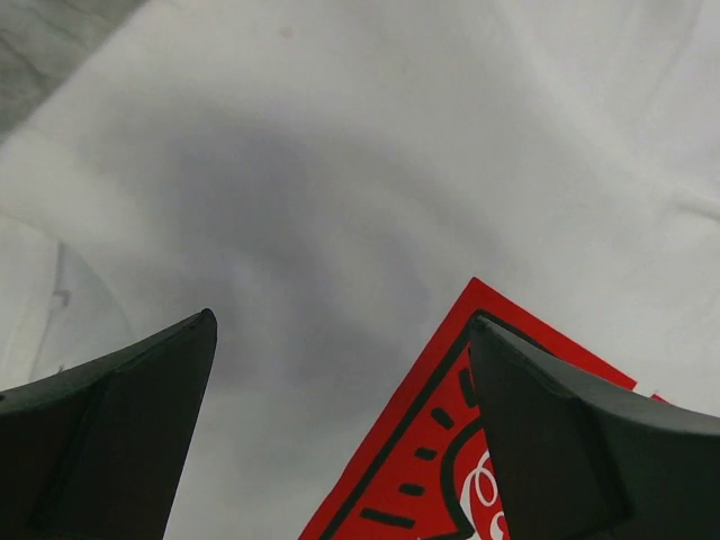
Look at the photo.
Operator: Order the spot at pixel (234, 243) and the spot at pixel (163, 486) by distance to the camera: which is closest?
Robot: The spot at pixel (163, 486).
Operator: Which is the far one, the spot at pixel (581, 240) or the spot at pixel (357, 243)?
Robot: The spot at pixel (581, 240).
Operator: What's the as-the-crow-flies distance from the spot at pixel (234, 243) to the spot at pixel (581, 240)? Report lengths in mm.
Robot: 158 millimeters.
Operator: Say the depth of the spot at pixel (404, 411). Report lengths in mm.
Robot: 208 millimeters.
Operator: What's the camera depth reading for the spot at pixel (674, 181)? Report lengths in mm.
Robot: 211 millimeters.
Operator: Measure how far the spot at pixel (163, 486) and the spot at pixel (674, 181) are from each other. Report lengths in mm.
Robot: 247 millimeters.
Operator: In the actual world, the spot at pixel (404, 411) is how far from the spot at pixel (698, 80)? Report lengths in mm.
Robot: 203 millimeters.
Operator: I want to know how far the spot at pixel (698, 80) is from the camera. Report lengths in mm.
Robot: 199 millimeters.
